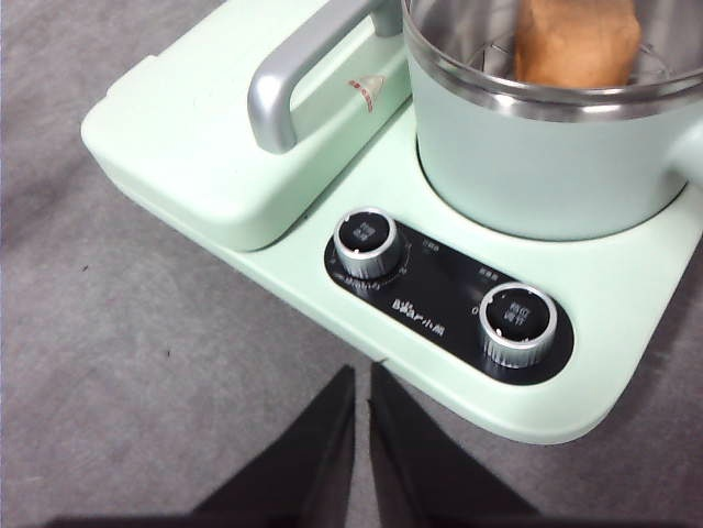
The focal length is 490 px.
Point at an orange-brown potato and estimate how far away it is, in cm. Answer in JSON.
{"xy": [572, 43], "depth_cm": 21.6}
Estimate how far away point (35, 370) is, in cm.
33.2
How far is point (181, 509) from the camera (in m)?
0.268
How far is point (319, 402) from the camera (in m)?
0.100
